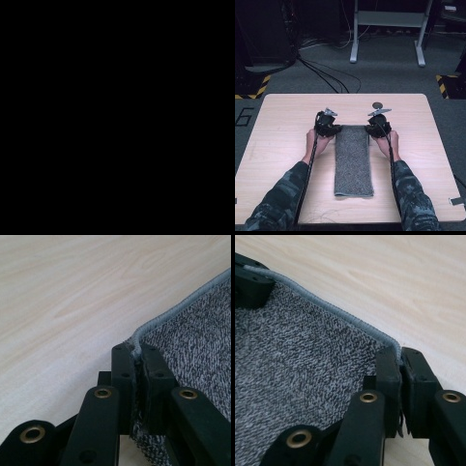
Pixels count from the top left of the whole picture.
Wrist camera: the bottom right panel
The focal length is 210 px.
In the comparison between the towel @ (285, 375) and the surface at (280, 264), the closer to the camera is the towel @ (285, 375).
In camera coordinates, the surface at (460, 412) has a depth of 5.8 centimeters.
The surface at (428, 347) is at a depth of 15.8 centimeters.
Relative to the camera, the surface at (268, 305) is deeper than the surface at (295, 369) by 2.5 centimeters.
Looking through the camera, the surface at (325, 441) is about 6.0 centimeters away.
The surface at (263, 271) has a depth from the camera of 15.1 centimeters.
